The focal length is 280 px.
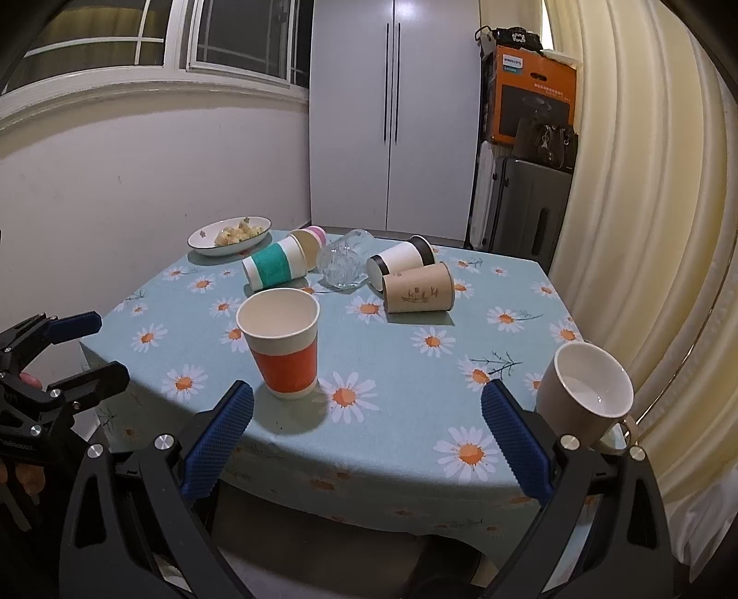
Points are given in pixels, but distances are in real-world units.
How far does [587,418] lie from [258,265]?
443 millimetres

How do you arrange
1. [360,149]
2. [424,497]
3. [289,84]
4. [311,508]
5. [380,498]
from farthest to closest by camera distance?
[360,149] > [289,84] > [311,508] > [380,498] > [424,497]

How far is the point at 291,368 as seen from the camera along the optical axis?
23.4 centimetres

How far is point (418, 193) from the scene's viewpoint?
1.564 meters

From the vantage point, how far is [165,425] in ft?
0.945

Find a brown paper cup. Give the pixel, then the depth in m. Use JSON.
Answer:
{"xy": [418, 288], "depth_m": 0.356}

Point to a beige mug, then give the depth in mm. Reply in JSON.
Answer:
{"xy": [586, 392], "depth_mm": 234}

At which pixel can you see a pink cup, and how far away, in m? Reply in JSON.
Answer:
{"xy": [316, 234], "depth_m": 0.476}

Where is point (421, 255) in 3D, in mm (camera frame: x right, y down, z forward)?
(85, -77, 419)

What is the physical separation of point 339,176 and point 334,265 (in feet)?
4.546

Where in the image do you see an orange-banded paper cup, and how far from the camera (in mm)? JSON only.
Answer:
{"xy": [284, 341], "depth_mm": 211}

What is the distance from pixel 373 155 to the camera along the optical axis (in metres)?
1.491

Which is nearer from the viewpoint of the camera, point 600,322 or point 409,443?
point 409,443

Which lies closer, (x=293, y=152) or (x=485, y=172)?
(x=485, y=172)

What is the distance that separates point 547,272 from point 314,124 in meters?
1.526

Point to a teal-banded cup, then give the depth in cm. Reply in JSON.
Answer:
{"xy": [276, 266], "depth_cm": 41.2}

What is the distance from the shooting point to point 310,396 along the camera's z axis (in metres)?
0.269

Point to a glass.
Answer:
(344, 261)

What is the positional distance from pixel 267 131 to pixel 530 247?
1349mm

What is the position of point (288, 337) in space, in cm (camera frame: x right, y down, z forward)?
(-5.9, 2.4, 21.0)

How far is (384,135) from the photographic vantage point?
4.630 ft

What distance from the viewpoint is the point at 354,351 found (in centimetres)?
32.6

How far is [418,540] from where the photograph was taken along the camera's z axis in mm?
433
